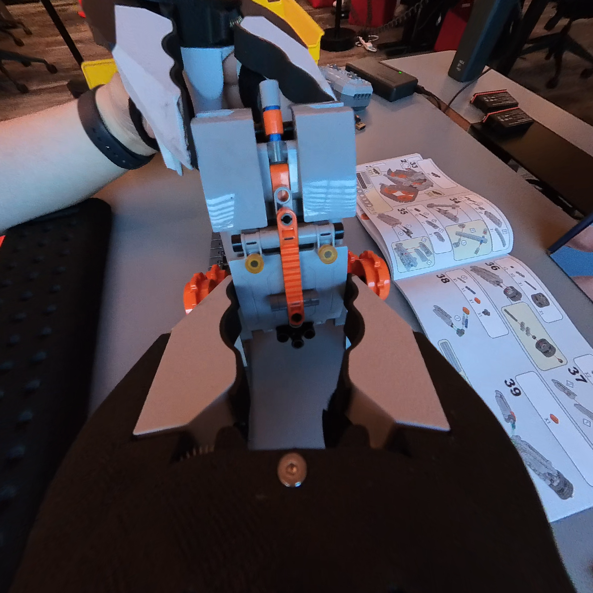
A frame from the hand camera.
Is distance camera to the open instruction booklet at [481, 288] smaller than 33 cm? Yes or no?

yes

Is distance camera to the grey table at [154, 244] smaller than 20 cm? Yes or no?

no

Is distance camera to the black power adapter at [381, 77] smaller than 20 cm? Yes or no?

no

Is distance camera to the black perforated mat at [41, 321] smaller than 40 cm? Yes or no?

yes

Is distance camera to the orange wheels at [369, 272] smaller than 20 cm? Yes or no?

yes

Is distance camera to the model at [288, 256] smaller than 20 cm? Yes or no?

yes

